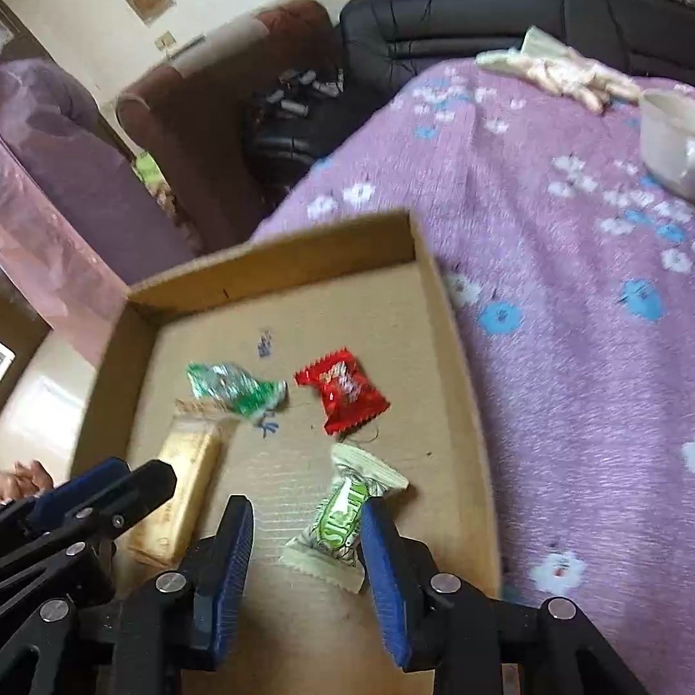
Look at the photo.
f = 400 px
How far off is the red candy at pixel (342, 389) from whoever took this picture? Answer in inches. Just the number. 7.0
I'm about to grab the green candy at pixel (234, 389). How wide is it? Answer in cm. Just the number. 2.4
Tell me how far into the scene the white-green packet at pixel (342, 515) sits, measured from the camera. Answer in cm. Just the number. 14.5
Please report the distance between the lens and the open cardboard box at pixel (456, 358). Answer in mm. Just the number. 147
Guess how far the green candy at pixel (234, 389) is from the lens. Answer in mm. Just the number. 201
